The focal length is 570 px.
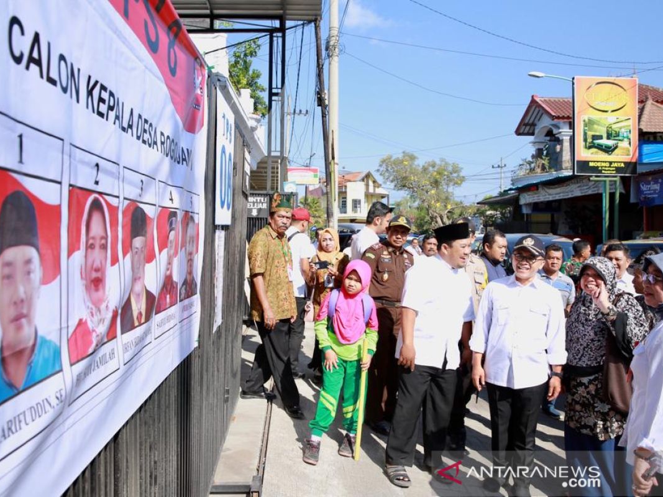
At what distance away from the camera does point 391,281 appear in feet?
18.0

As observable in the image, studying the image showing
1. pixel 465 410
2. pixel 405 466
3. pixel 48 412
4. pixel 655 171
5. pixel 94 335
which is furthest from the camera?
pixel 655 171

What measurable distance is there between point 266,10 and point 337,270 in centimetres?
484

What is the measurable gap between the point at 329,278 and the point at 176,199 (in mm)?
3803

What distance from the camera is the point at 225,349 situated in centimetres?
465

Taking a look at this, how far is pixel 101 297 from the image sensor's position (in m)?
1.69

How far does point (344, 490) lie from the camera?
13.9ft

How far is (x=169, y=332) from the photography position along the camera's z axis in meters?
2.60

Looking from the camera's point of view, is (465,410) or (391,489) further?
(465,410)

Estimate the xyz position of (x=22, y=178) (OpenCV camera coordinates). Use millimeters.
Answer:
(-656, -148, 1185)

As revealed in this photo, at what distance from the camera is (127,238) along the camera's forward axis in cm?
192

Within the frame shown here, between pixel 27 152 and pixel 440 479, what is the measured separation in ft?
13.8

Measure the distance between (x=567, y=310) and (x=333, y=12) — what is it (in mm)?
11668

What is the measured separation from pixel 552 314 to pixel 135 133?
3.27 metres

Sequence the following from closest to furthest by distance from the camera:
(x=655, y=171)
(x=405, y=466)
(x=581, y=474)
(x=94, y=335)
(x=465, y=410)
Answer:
(x=94, y=335) → (x=581, y=474) → (x=405, y=466) → (x=465, y=410) → (x=655, y=171)

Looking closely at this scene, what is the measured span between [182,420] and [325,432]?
263 centimetres

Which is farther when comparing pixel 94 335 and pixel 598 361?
pixel 598 361

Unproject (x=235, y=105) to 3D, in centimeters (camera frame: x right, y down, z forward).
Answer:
(-141, -210, 827)

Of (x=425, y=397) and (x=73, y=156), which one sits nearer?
(x=73, y=156)

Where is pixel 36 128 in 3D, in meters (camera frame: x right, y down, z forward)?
(-0.65, -0.26, 1.24)

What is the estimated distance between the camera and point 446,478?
178 inches

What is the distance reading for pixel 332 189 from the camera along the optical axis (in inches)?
590

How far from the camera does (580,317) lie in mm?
4169
